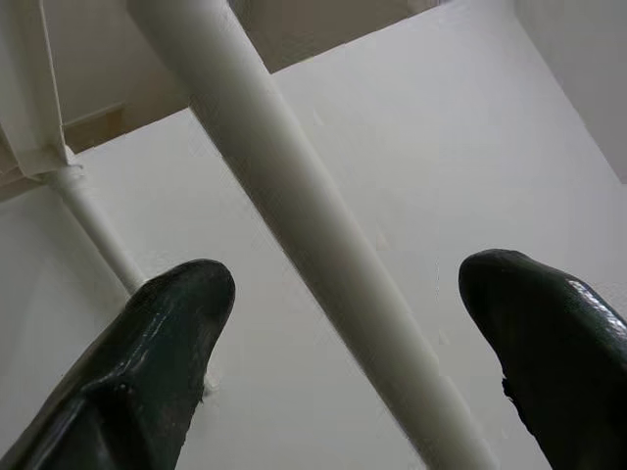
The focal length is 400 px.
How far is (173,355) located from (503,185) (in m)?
0.859

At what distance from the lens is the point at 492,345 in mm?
92

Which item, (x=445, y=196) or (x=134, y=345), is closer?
(x=134, y=345)

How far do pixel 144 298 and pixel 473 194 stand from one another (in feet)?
2.643

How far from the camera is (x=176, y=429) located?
7.0 centimetres

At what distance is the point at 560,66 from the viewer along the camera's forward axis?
2.959ft

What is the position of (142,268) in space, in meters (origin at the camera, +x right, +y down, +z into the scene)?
(-0.249, 0.057, 0.586)

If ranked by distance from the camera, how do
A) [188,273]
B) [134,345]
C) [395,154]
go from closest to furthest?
[134,345], [188,273], [395,154]

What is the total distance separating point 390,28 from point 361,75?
0.134 m

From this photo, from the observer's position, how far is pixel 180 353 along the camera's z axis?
70 mm

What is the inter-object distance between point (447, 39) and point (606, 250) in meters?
0.572

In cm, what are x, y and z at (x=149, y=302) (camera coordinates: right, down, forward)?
(-2.9, 1.3, 7.0)

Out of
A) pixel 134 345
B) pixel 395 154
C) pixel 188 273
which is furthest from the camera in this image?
pixel 395 154

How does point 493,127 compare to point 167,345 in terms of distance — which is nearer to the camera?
point 167,345

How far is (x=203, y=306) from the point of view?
8.2 centimetres

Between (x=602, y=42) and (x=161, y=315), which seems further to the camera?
(x=602, y=42)

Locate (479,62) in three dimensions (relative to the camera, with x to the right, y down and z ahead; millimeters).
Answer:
(372, -369, 859)

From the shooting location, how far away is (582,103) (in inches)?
35.27

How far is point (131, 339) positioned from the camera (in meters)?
0.062

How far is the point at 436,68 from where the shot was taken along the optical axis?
0.827 m

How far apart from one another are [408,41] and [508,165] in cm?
33.6

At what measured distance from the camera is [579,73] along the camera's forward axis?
87.8 cm

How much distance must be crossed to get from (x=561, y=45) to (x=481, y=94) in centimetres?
24.2
